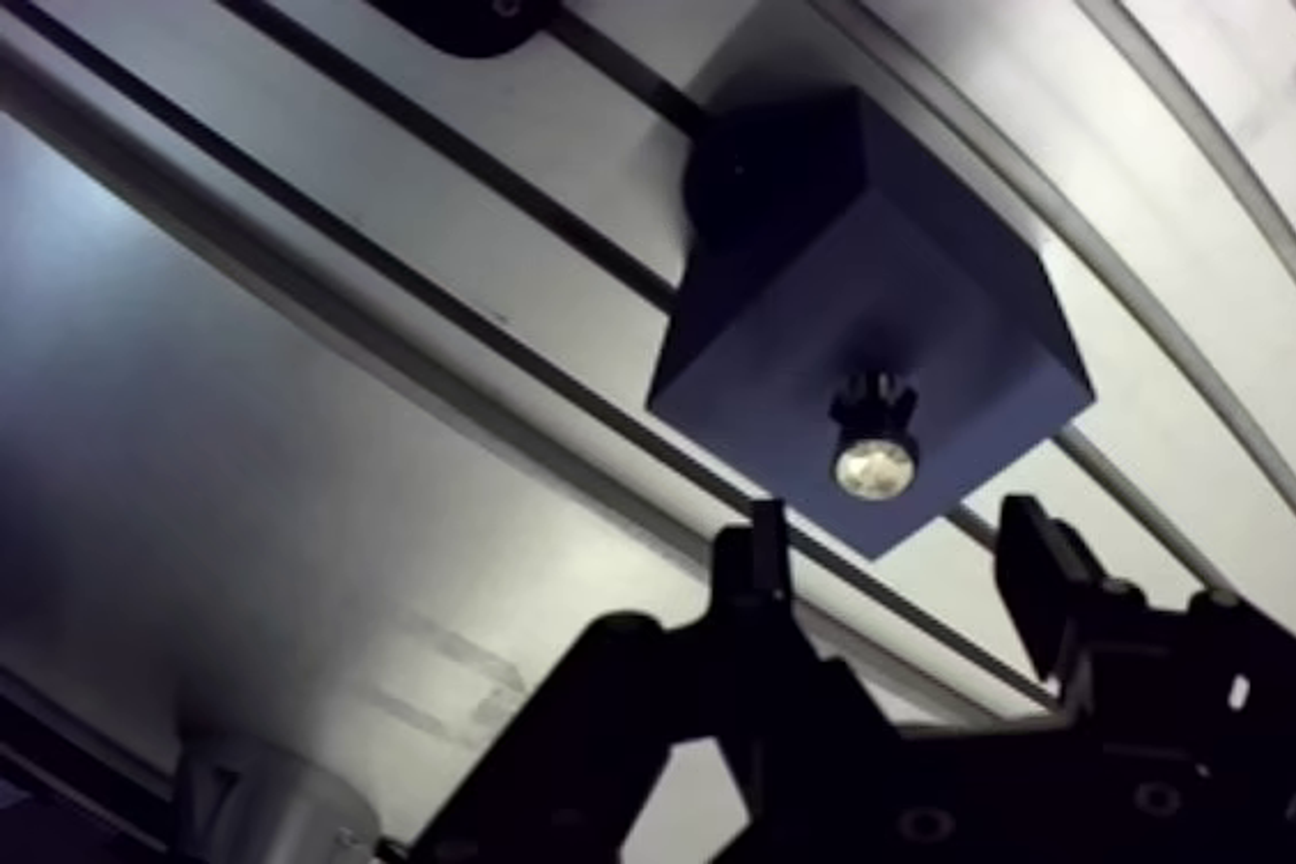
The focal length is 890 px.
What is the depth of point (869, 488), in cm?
18.9
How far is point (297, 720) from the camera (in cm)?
44.1
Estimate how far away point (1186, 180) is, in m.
0.222
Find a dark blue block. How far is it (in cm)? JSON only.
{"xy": [860, 274], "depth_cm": 17.6}
